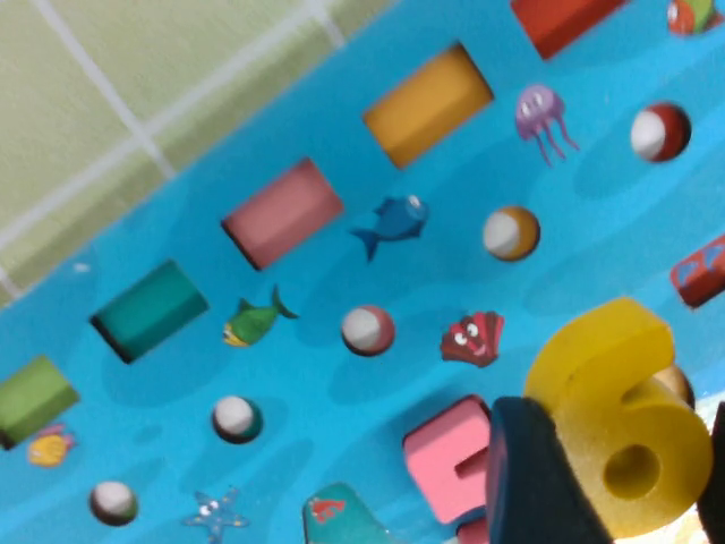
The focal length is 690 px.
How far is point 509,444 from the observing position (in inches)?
3.78

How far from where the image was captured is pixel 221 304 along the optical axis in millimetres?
146

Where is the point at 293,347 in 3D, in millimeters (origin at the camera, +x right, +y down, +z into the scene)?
(-15, 15, 149)

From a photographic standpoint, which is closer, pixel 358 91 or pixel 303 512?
pixel 358 91

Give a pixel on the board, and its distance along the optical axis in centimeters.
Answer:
[284, 341], 14.8 centimeters

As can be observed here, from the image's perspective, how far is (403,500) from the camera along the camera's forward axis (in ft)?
0.51

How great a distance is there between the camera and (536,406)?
0.361 feet

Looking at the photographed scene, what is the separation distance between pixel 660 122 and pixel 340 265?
70 millimetres

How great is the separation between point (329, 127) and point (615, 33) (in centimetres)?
5.8

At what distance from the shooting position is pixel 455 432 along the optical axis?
0.475 feet

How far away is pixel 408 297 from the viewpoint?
14.6 cm

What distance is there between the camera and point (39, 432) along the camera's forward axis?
6.04 inches

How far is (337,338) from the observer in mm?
148

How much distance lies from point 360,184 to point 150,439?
0.07 metres

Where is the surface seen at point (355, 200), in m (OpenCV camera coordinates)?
(-0.002, -0.016, 0.141)
